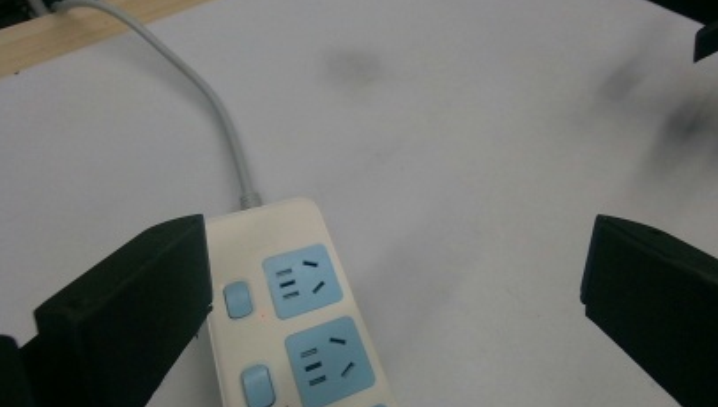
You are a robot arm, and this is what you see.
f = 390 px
distance camera the strip at (290, 312)
Give it in centimetres. Just the number.
Answer:
19.0
how far apart the strip at (290, 312) and the surface at (418, 52)
Give it in centimetres. Just the number.
Answer:
27.4
Where along the depth axis is the surface at (580, 110), counting from the camera (centimetres)? Just the number.
Answer:
34.3
What's the distance to the surface at (540, 69) from the camera position (centimetres)? Just the number.
Answer:
36.7
